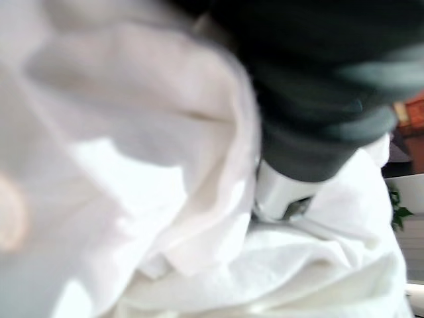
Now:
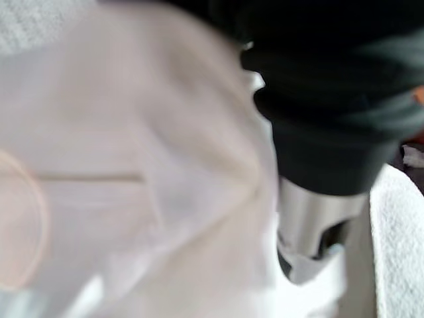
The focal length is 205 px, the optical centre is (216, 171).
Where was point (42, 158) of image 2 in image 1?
out of view
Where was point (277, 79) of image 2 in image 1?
on the gripper
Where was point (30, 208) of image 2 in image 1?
out of view
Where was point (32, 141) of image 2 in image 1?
out of view
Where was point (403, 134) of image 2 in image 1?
on the gripper
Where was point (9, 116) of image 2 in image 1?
out of view
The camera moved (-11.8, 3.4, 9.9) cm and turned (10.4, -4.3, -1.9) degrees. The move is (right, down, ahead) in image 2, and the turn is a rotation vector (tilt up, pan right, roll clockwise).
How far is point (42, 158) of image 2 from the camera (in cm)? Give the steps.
Match in image 1: out of view, so can't triangulate
Depth ≈ 12.6 cm
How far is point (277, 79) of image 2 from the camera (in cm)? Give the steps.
Match in image 1: it moves with the camera, so can't triangulate
Depth ≈ 5.5 cm
